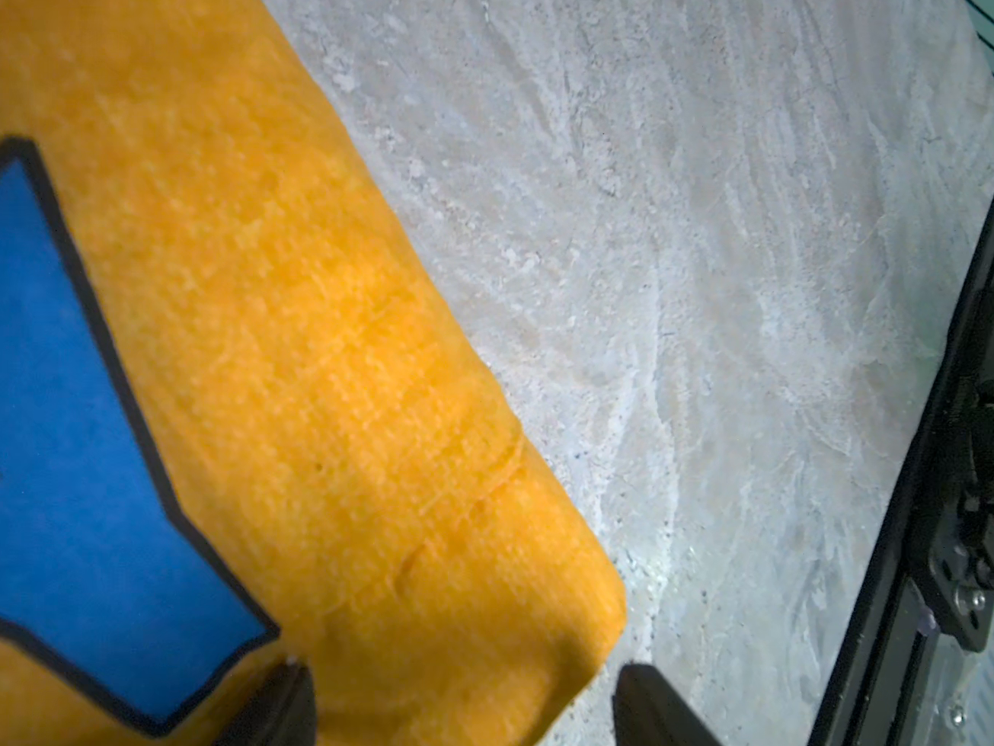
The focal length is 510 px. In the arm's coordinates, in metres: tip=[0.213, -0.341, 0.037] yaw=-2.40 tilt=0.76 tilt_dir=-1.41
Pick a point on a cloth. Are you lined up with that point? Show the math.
Cloth: pixel (359, 408)
Going straight down, the gripper lands at: (458, 676)
Error right in the image ≈ -0.022 m
Error up in the image ≈ 0.047 m
Image right, in the arm's axes = (cos(yaw), sin(yaw)) = (cos(-2.40), sin(-2.40)) = (-0.737, -0.675)
Image up, in the arm's axes = (-sin(yaw), cos(yaw)) = (0.675, -0.737)
Move = error right × image right + error up × image up = -0.022 × (-0.737, -0.675) + 0.047 × (0.675, -0.737) = (0.048, -0.020) m
Target = tip + move = (0.213, -0.341) + (0.048, -0.020) = (0.261, -0.361) m
Distance to move = √(0.048² + (-0.020)²) = 0.052 m
Lined up (within 0.02 m)? 0.052 ≥ 0.02, so no
